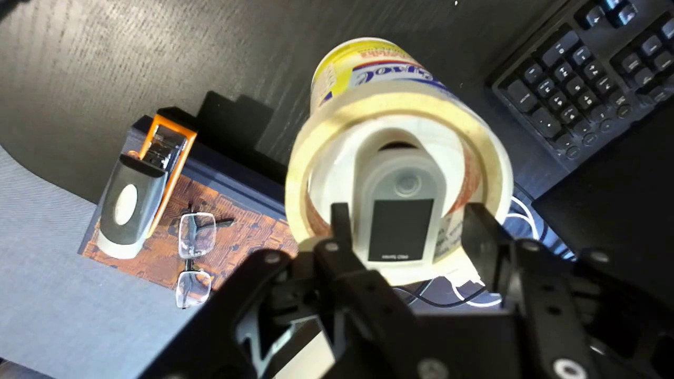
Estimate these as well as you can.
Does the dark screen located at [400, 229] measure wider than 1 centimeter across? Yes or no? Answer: yes
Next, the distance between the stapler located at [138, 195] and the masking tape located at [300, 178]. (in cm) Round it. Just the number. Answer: 16
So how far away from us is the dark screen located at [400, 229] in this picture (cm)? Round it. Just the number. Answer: 17
